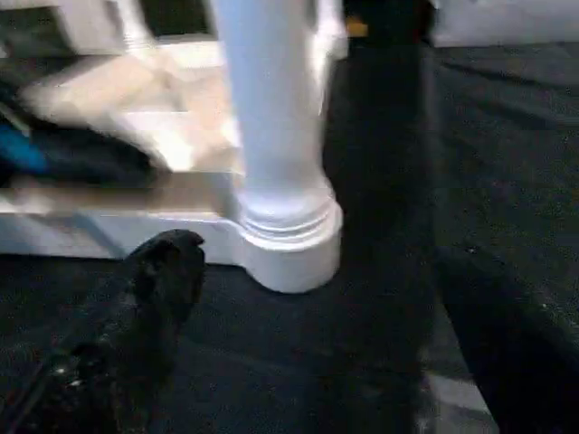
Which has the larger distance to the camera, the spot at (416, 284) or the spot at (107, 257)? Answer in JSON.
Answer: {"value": "spot at (107, 257)"}
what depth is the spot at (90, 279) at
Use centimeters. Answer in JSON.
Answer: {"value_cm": 22.2}
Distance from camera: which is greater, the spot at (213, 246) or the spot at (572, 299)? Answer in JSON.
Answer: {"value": "spot at (213, 246)"}
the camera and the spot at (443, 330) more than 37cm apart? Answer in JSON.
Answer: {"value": false}
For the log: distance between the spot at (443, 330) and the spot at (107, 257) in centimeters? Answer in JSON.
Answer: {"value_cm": 20.9}
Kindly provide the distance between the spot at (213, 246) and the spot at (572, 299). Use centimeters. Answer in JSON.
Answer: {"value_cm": 18.9}
